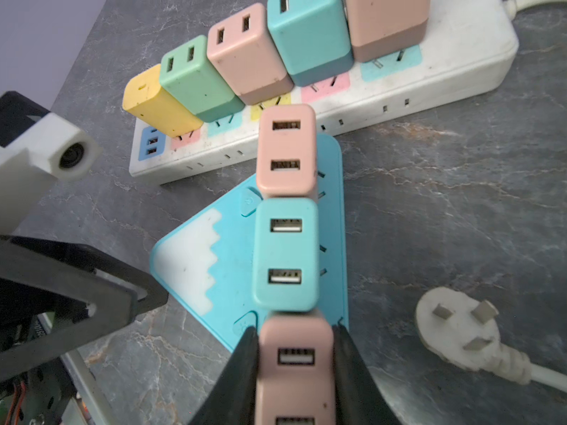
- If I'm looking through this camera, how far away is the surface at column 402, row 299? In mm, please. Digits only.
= 141
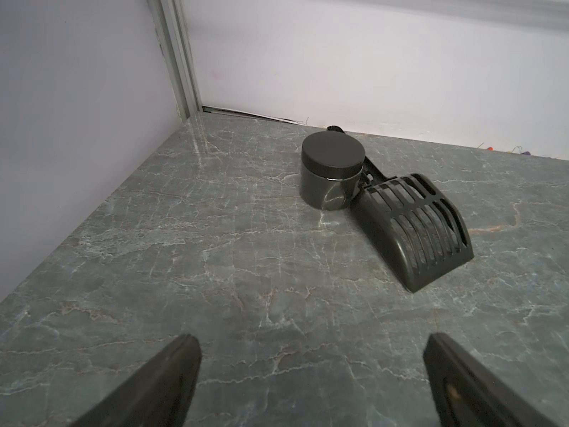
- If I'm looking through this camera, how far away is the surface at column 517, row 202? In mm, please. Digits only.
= 280
